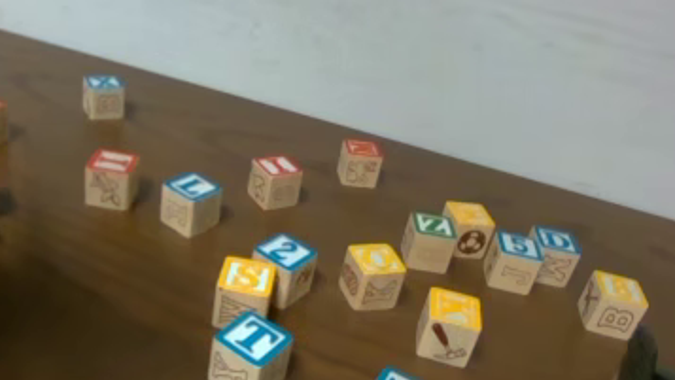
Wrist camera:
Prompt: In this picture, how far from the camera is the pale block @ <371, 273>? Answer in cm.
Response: 37.4 cm

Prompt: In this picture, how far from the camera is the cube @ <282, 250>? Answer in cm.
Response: 37.3 cm

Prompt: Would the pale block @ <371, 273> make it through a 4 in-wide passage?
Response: yes

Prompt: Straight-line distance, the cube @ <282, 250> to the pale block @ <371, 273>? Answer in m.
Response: 0.056 m

